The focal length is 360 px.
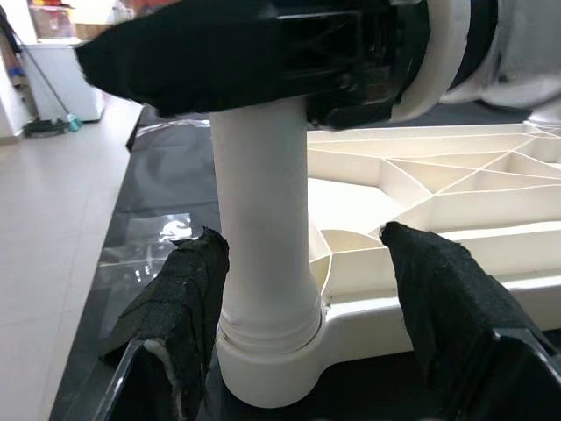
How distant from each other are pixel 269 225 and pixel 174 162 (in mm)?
361

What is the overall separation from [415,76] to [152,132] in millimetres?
546

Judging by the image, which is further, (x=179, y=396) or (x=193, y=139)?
(x=193, y=139)

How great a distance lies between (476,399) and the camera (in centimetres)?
6.4

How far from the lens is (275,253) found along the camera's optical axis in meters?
0.14

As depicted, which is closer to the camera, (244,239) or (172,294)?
(172,294)

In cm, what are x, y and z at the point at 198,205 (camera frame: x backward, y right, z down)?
(-35.5, -8.4, -0.5)

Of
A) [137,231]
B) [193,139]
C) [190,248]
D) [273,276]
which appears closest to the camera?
[190,248]

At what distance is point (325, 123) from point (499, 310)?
78 mm

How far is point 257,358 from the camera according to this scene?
0.522 ft

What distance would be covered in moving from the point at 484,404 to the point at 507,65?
0.12 meters

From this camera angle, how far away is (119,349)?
6.0 cm

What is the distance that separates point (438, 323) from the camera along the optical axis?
0.07 metres

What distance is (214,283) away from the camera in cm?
8.9

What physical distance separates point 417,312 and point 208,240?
5.5 cm

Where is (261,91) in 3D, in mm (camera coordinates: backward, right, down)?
(-90, -5, -30)

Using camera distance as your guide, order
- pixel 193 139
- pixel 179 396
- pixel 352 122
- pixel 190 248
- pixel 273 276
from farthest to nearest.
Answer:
pixel 193 139 → pixel 273 276 → pixel 352 122 → pixel 190 248 → pixel 179 396

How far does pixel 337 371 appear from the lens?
18.5 cm

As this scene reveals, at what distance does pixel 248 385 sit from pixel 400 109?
5.37 inches

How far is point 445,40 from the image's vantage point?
103 mm

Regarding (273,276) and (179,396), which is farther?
(273,276)

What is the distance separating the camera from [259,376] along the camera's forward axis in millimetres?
161

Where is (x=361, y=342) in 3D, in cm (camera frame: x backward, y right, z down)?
(-18.6, 4.1, 6.9)
